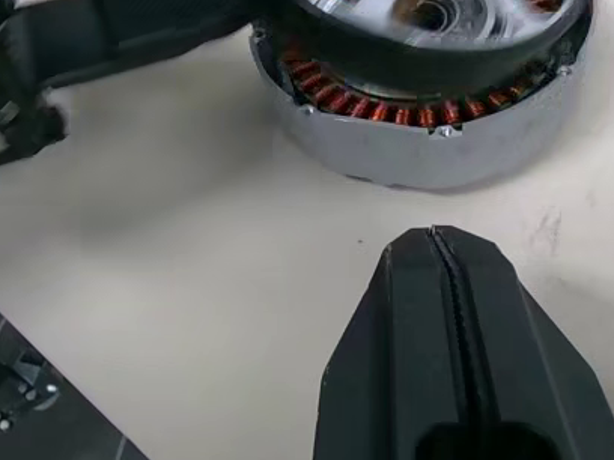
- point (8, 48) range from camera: 11.3 cm
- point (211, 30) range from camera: 12.8 cm
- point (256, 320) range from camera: 15.2 cm
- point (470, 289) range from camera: 7.2 cm
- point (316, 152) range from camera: 16.1 cm
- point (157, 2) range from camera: 11.7 cm
